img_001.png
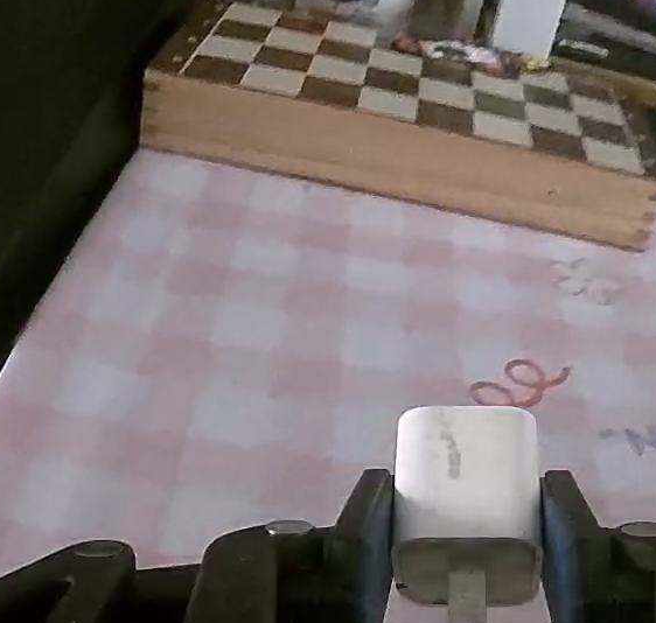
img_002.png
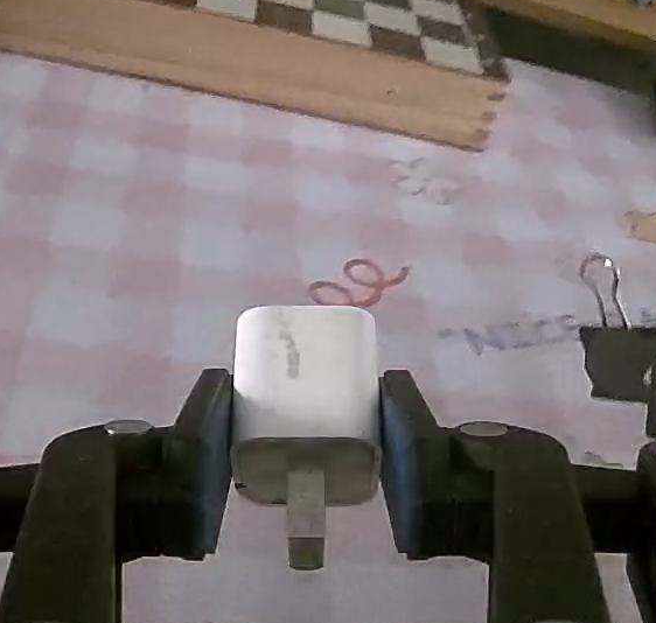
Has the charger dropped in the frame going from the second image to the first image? yes
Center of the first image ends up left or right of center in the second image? left
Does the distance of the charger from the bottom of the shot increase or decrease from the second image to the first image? decrease
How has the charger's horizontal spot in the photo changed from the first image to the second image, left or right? left
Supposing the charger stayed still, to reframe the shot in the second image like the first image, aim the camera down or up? up
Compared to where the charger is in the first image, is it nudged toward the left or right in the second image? left
